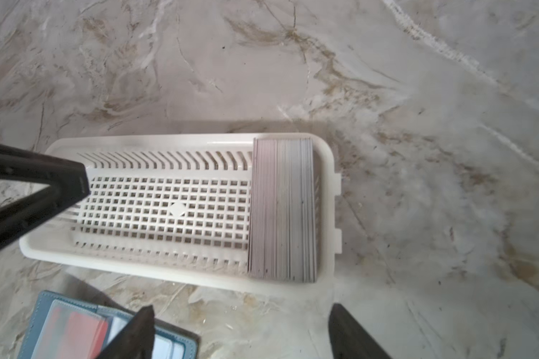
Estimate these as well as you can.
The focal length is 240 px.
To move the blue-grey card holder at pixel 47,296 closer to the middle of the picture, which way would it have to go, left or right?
right

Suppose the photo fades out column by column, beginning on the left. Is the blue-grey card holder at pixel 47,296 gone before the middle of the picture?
yes

